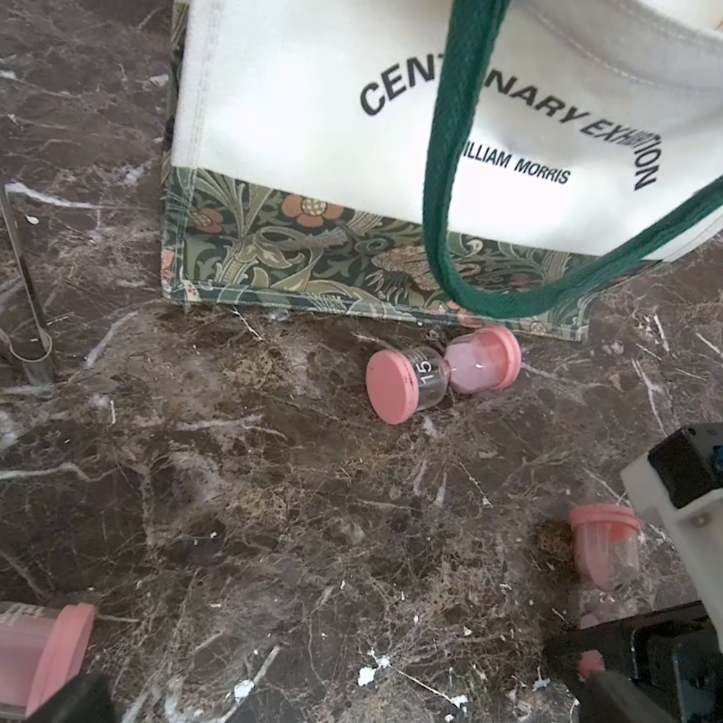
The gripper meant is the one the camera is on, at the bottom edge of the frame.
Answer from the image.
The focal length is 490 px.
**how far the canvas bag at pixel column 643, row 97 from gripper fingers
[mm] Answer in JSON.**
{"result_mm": 237}

